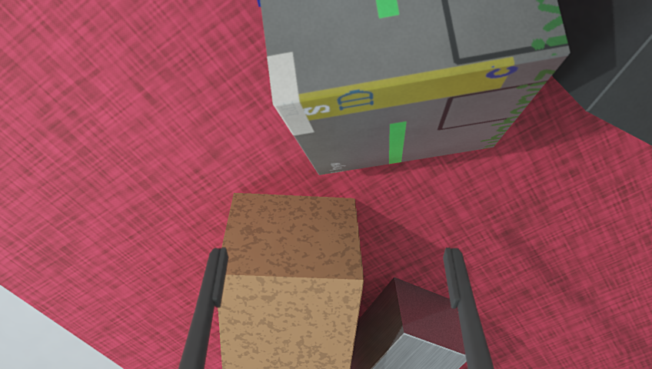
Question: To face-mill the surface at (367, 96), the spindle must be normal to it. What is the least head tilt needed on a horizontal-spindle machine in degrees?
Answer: 45°

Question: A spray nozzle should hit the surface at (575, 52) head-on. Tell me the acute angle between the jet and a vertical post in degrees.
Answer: 90°

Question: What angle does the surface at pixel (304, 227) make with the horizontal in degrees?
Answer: 90°

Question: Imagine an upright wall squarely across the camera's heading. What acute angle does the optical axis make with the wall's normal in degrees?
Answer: 56°

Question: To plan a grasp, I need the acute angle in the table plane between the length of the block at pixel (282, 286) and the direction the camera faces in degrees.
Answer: 5°

